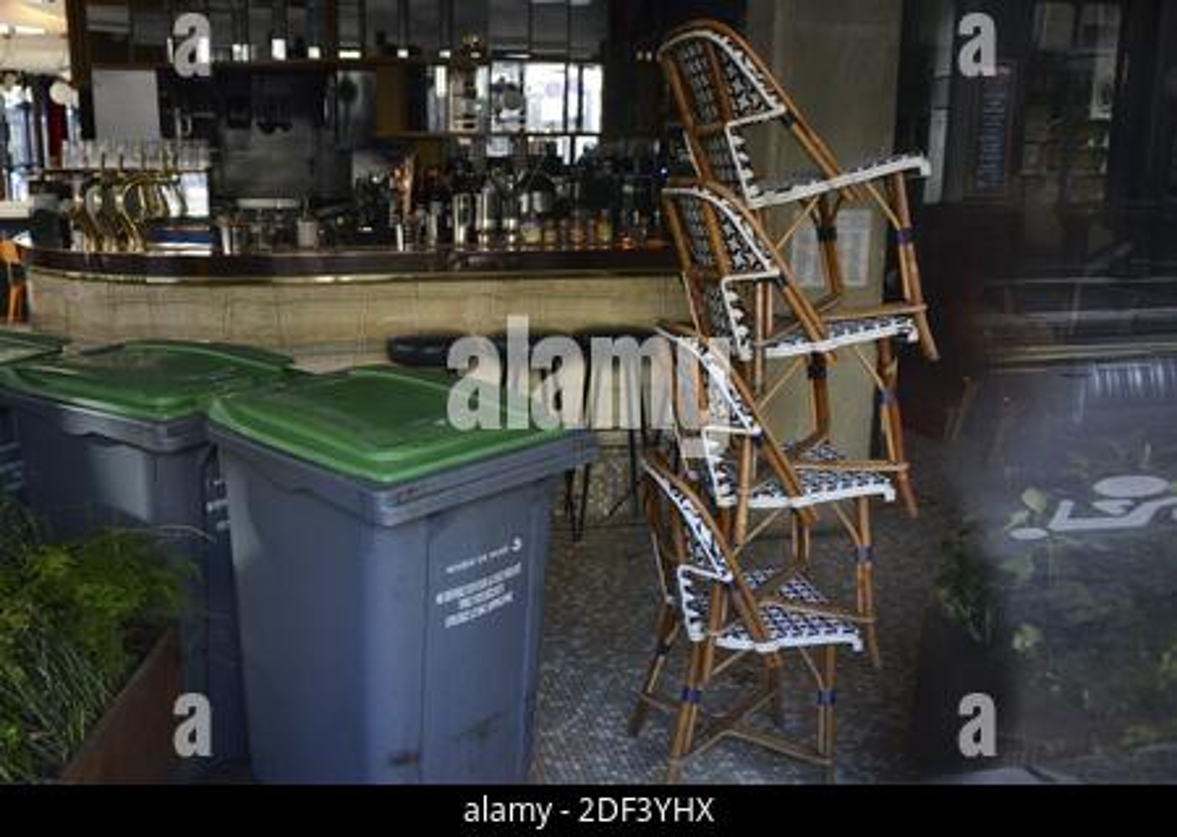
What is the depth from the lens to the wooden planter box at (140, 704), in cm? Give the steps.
Opposite edges: (177, 631), (65, 784)
Real size across the line of sight ≈ 41.0 cm
Size in pixels = sqrt((177 - 65)^2 + (784 - 631)^2) = 190 px
Focal length ≈ 1150 px
Distance from the camera = focal length * real size / size in pixels = 1150 * 41.0 / 190 = 248.2 cm
